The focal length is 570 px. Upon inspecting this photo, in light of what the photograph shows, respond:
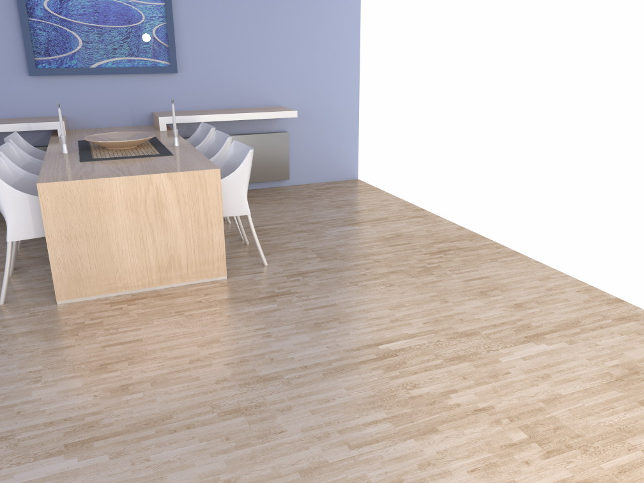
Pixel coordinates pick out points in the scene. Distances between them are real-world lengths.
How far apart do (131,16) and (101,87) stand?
2.24 ft

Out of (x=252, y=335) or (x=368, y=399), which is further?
(x=252, y=335)

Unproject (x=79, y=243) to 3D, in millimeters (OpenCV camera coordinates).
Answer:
(-1385, 13, 3239)

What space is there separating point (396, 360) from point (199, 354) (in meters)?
0.95

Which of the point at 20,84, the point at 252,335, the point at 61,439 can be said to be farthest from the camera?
the point at 20,84

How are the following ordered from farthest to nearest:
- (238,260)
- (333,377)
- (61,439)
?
(238,260) → (333,377) → (61,439)

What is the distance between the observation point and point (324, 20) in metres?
5.76

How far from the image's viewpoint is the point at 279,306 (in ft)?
10.7

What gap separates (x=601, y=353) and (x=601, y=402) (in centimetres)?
44

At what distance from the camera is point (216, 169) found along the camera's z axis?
3415mm

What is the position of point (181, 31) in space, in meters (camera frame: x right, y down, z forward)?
(-1.31, -1.96, 5.28)

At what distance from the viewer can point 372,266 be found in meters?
3.85

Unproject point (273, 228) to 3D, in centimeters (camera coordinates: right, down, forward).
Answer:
(-40, -11, 468)

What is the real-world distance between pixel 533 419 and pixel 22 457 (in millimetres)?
1939

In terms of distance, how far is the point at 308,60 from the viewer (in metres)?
5.82

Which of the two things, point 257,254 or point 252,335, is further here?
point 257,254

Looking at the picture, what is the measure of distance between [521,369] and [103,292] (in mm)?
2367

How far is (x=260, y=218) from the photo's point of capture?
4.96 m

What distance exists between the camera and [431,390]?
2449 mm

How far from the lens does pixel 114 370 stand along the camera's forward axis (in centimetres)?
262

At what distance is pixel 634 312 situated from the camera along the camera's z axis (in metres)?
3.16

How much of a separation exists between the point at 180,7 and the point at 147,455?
4353mm

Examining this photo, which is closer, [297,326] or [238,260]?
[297,326]
